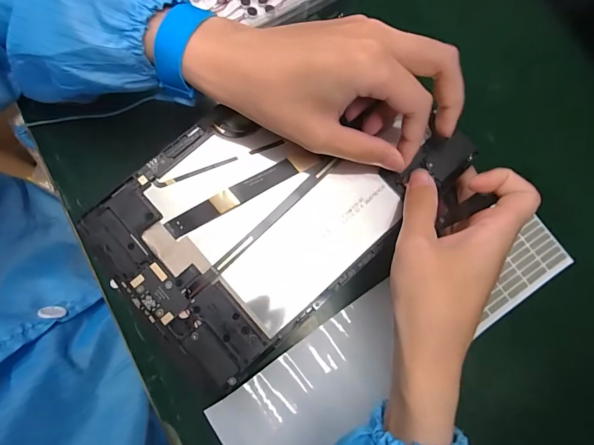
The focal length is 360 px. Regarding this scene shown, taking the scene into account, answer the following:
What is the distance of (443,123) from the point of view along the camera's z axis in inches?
9.25

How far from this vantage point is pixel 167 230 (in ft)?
0.777

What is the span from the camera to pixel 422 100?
0.208 meters

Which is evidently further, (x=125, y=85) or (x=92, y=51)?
(x=125, y=85)

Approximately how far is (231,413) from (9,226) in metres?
0.266

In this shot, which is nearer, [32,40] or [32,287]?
[32,40]

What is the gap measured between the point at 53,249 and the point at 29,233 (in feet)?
0.085

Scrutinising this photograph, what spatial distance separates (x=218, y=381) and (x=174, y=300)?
58 mm

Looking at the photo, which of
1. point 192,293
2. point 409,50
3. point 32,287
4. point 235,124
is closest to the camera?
point 409,50

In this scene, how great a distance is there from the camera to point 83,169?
31.2cm

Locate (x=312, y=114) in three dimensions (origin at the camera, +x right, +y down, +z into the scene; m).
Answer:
(0.008, -0.063, 0.210)

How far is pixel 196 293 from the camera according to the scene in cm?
22.8

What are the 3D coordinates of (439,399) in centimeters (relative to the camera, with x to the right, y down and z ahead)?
(7.7, 9.6, 19.6)

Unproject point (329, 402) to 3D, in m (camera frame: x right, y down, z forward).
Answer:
(0.026, 0.149, 0.296)

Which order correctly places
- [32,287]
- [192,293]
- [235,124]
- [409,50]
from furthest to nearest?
1. [32,287]
2. [235,124]
3. [192,293]
4. [409,50]

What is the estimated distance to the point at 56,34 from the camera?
20.8 cm

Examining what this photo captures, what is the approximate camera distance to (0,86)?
273mm

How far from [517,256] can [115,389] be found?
14.10 inches

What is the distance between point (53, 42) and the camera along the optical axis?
0.211 metres

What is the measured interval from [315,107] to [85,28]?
0.475 feet

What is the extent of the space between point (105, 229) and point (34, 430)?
0.433ft

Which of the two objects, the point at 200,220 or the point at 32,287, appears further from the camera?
the point at 32,287

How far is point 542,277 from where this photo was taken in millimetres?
320
